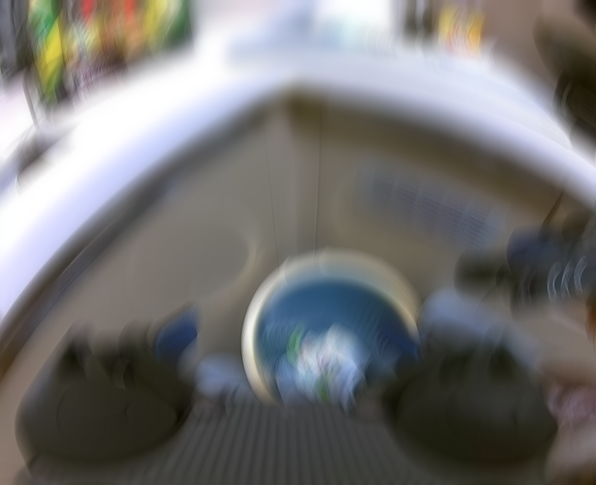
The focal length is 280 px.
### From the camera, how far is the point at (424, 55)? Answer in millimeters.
~399 mm

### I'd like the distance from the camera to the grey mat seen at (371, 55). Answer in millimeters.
~270 mm

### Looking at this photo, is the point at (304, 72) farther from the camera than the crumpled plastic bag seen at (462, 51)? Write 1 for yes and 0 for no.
0

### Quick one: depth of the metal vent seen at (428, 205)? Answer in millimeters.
~359 mm

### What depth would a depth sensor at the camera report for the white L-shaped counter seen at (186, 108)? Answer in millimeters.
~204 mm

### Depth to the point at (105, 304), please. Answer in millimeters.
~207 mm

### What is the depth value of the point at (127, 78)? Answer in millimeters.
~387 mm

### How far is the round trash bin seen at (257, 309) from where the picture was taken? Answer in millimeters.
~444 mm

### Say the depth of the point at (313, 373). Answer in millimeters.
~552 mm

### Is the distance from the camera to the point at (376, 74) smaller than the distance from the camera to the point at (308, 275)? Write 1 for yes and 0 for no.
1

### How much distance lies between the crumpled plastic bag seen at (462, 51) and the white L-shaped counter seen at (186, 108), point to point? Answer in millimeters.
~570 mm

